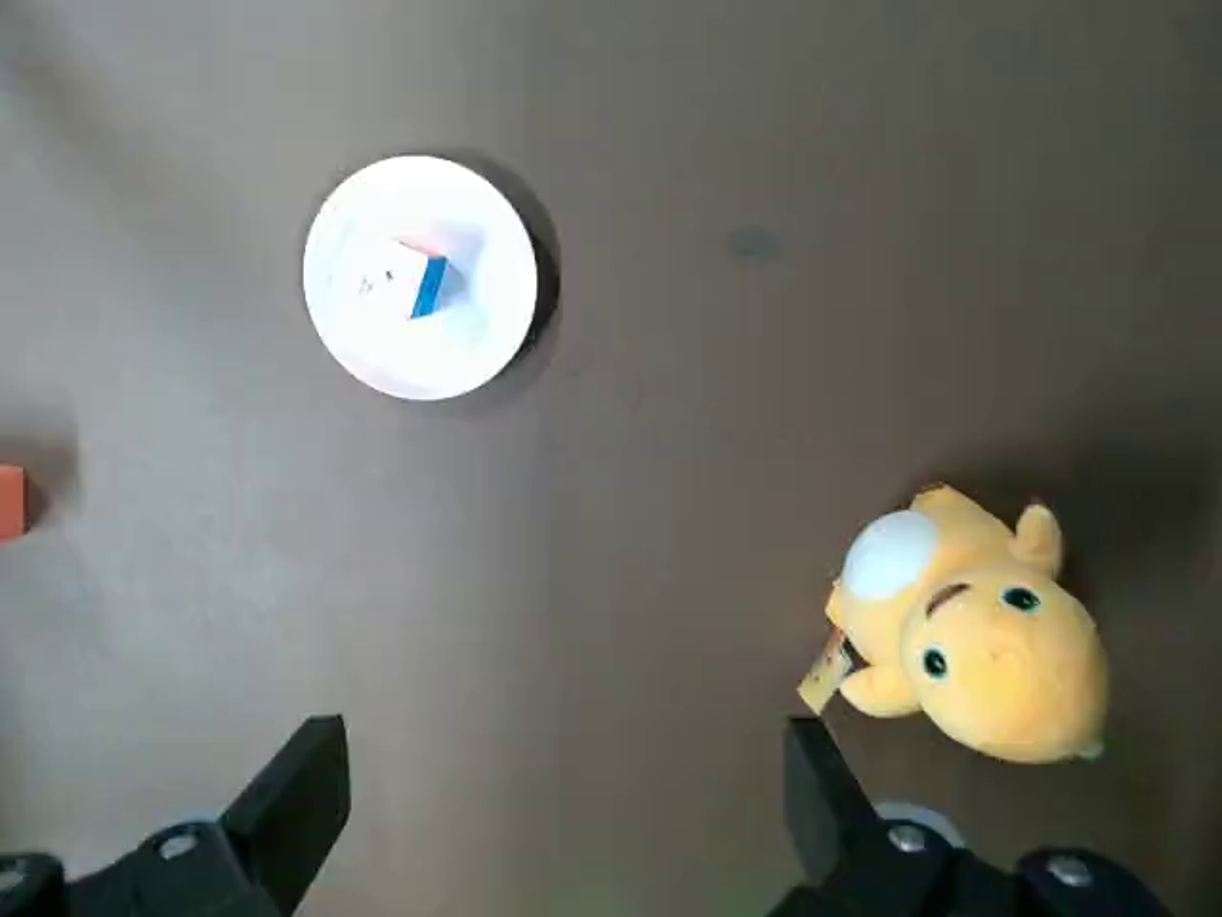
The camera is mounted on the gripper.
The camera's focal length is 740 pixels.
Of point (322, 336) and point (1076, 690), point (1076, 690) is higher.
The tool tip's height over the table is 0.456 m.
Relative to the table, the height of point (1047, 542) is 0.112 m.
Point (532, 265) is 0.017 m above the table.
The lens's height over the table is 0.596 m.
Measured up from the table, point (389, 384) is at 0.015 m.
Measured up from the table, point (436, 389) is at 0.016 m.
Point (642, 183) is 0.000 m above the table.
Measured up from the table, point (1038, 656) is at 0.223 m.
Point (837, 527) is 0.000 m above the table.
